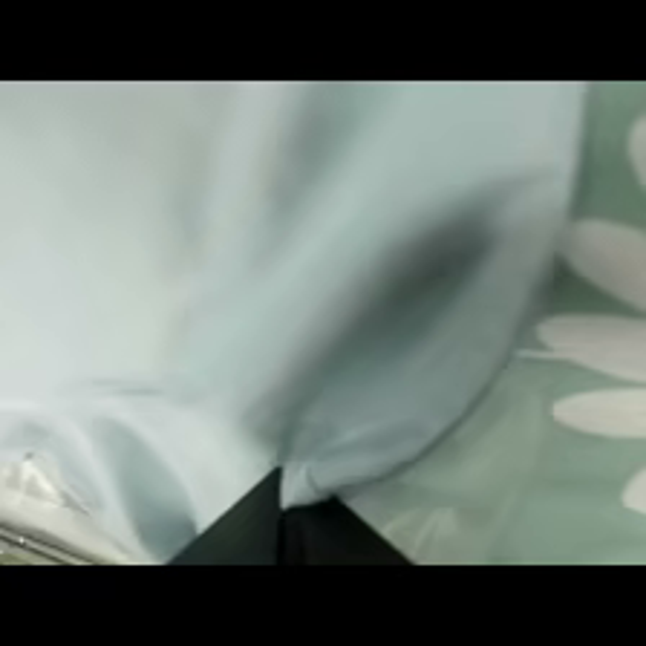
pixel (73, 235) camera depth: 0.199 m
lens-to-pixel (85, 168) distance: 0.175 m
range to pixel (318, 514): 0.157 m
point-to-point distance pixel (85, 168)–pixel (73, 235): 0.029 m
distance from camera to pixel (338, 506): 0.163 m
